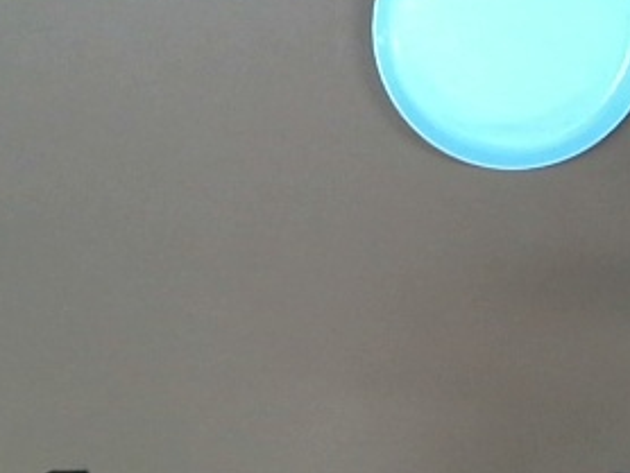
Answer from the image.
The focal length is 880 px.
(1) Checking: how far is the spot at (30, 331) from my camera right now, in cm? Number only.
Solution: 69
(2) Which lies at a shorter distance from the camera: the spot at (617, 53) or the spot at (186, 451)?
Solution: spot at (617, 53)
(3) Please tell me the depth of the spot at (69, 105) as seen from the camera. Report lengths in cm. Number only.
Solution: 64
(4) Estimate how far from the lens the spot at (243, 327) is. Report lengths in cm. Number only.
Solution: 66
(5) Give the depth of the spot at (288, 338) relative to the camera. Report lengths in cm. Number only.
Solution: 66
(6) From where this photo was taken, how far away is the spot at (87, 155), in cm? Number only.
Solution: 65
